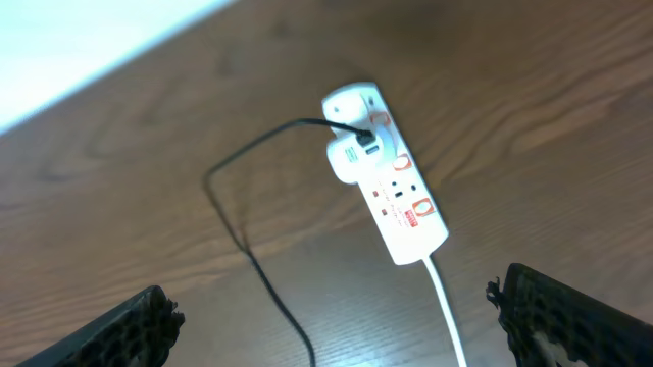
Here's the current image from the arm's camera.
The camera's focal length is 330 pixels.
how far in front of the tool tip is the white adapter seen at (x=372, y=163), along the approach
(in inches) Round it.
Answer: 10 in
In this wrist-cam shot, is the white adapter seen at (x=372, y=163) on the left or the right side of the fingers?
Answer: right
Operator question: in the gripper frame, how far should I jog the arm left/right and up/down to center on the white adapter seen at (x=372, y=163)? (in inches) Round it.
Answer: right by 2 in / down by 2 in
